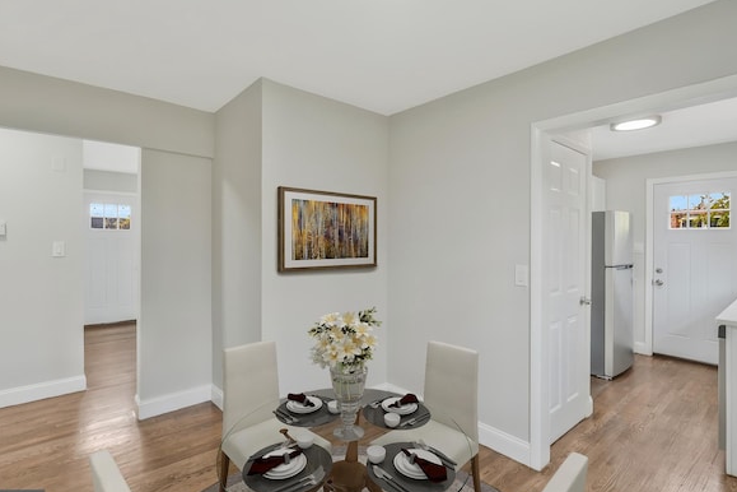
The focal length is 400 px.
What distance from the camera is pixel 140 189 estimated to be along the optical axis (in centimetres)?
309

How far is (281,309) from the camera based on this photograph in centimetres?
279

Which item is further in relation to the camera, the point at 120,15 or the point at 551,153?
the point at 551,153

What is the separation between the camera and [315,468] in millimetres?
1376

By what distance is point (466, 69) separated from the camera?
99.3 inches

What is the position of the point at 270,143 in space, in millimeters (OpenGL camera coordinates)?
(-675, 703, -2714)

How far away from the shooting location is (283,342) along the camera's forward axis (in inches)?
110

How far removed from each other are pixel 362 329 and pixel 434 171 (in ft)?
5.91

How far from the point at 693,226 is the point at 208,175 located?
5.25 m

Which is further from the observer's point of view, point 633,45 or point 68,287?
point 68,287

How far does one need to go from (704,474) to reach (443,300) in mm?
1848

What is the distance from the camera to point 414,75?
2.63 metres

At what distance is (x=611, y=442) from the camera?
2791 mm

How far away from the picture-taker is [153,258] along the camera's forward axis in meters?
3.15

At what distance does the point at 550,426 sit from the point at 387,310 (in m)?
1.48

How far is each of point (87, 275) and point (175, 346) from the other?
4011 mm

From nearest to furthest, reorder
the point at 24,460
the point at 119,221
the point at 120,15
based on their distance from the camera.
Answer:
the point at 120,15 → the point at 24,460 → the point at 119,221

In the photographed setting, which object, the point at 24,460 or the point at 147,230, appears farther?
the point at 147,230

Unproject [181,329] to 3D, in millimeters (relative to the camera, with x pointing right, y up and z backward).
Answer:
(-1569, -699, -3299)

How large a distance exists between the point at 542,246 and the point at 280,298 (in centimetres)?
176

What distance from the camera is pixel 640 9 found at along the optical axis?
6.15 feet

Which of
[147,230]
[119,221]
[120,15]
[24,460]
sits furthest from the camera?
[119,221]

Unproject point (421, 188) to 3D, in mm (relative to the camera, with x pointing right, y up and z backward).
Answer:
(425, 462, -3170)
